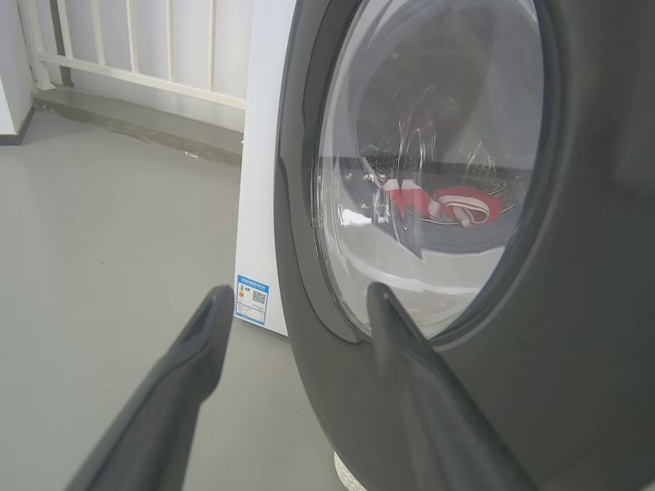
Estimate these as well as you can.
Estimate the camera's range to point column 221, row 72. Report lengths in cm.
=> 106.6 cm
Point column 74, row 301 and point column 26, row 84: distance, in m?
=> 1.009 m
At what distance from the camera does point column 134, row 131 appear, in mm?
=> 1183 mm
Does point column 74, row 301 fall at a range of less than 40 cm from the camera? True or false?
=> False
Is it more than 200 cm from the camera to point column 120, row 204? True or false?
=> False
